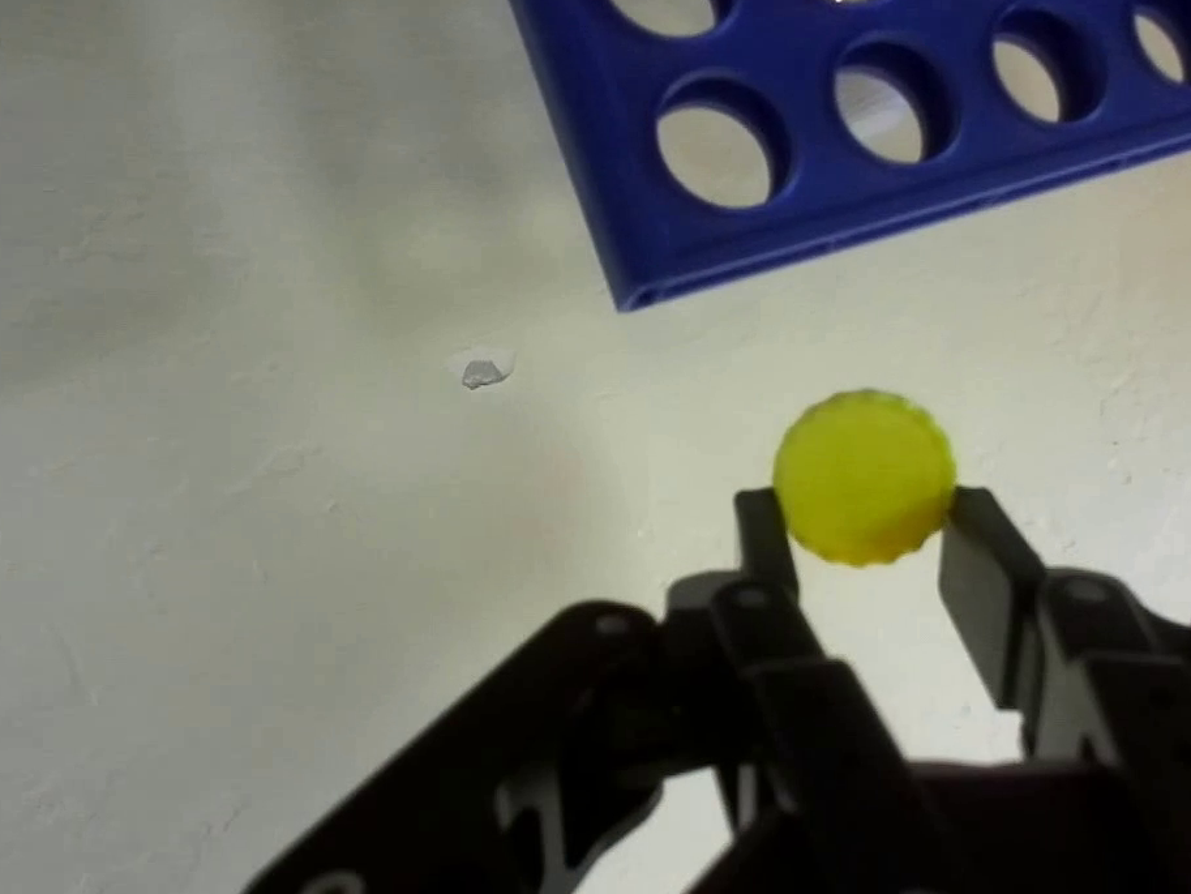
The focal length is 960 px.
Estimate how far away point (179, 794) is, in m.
0.26
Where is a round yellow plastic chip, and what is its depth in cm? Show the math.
Position in the image: (861, 471)
Edges: (836, 394), (893, 558)
Size in pixels = √((893 - 836)² + (558 - 394)²) = 174 px
Physical size ≈ 3.0 cm
Distance = focal length × physical size / size in pixels = 960 × 3.0 / 174 = 16.6 cm
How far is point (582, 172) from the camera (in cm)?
15.6
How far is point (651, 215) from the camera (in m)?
0.15
